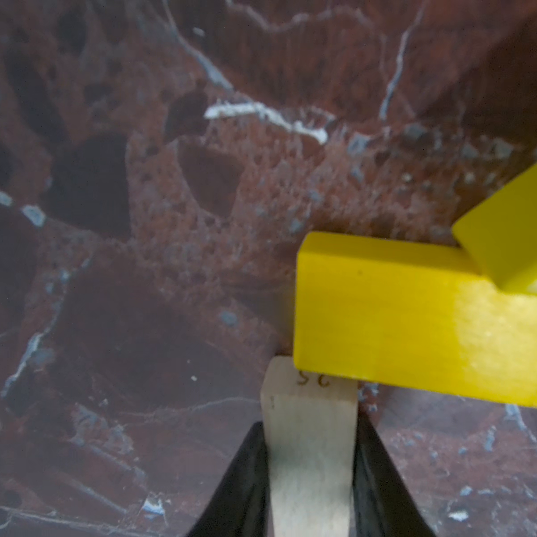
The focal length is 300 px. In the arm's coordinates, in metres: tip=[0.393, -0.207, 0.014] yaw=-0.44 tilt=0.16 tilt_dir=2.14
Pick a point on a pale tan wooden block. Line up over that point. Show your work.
Pale tan wooden block: at (309, 465)
Spot straight below the gripper: (313, 437)
Error right in the image ≈ 0.000 m
Error up in the image ≈ 0.002 m
Image right, in the arm's axes = (cos(yaw), sin(yaw)) = (cos(-0.44), sin(-0.44)) = (0.905, -0.426)
Image up, in the arm's axes = (-sin(yaw), cos(yaw)) = (0.426, 0.905)
Move = error right × image right + error up × image up = 0.000 × (0.905, -0.426) + 0.002 × (0.426, 0.905) = (0.001, 0.002) m
Goal = tip + move = (0.393, -0.207) + (0.001, 0.002) = (0.394, -0.205) m
Distance to move = √(0.001² + 0.002²) = 0.002 m
Already lined up (within 0.02 m)? 0.002 < 0.02, so yes
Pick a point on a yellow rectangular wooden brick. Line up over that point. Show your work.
Yellow rectangular wooden brick: at (433, 325)
Spot straight below the gripper: (313, 437)
Error right in the image ≈ 0.027 m
Error up in the image ≈ 0.049 m
Image right, in the arm's axes = (cos(yaw), sin(yaw)) = (cos(-0.44), sin(-0.44)) = (0.905, -0.426)
Image up, in the arm's axes = (-sin(yaw), cos(yaw)) = (0.426, 0.905)
Move = error right × image right + error up × image up = 0.027 × (0.905, -0.426) + 0.049 × (0.426, 0.905) = (0.045, 0.033) m
Goal = tip + move = (0.393, -0.207) + (0.045, 0.033) = (0.438, -0.174) m
Distance to move = √(0.045² + 0.033²) = 0.056 m
Already lined up (within 0.02 m)? 0.056 ≥ 0.02, so no
